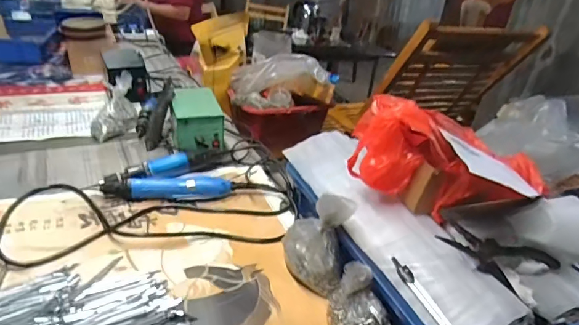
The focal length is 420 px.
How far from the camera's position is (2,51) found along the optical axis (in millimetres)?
1254

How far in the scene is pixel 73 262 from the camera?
554 mm

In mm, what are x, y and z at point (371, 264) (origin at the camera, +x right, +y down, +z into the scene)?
(99, 125, 506)

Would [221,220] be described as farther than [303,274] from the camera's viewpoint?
Yes

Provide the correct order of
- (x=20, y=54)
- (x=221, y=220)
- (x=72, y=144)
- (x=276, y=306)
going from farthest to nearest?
(x=20, y=54) → (x=72, y=144) → (x=221, y=220) → (x=276, y=306)

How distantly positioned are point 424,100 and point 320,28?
123.3 cm

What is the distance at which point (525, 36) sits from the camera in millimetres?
1397

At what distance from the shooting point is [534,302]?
47.3 cm

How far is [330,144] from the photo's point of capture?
0.721m

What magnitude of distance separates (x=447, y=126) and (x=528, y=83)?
1.068 m

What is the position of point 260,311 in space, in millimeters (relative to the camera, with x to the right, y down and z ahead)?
(-36, 186, 521)

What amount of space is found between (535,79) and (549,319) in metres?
1.377

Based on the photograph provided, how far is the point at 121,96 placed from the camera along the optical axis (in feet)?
3.065

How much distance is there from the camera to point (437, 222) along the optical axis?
552 mm

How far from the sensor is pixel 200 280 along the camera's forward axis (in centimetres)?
55.3

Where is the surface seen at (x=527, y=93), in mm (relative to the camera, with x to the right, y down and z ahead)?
(916, -264, 1601)

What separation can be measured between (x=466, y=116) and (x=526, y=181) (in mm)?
1710

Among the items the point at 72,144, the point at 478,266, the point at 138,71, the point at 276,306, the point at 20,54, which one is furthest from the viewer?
the point at 20,54

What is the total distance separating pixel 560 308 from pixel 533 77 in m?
1.362

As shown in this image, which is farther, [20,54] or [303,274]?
[20,54]

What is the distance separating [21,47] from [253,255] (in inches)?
44.15

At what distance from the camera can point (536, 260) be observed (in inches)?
19.68

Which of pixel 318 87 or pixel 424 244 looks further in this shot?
pixel 318 87
